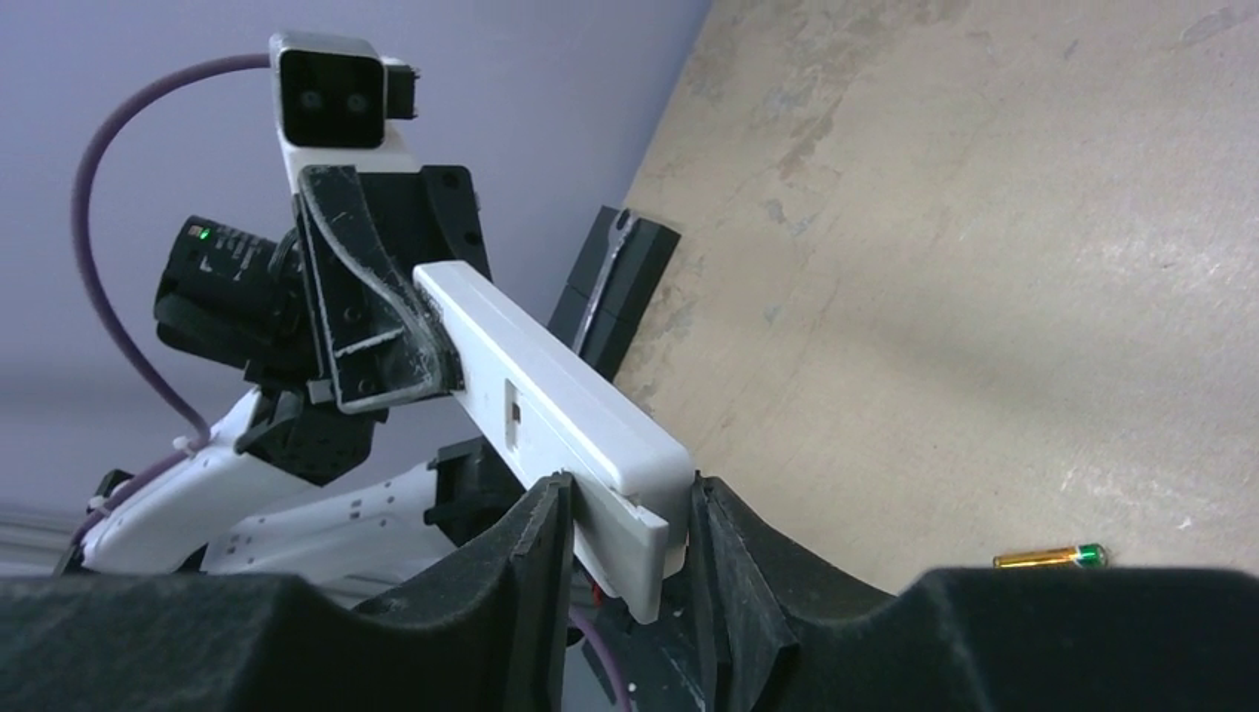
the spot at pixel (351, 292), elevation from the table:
281 millimeters
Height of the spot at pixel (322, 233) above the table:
299 millimeters
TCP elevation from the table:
228 millimeters
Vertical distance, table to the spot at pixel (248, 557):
258 millimeters
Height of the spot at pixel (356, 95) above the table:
305 millimeters
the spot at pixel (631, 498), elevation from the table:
233 millimeters
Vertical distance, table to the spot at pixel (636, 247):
25 millimeters
